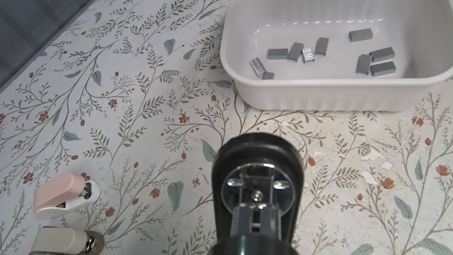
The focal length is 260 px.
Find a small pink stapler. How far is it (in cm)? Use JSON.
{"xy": [68, 192], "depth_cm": 27.6}
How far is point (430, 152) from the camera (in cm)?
27.4
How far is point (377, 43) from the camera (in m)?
0.337
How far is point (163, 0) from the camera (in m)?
0.442
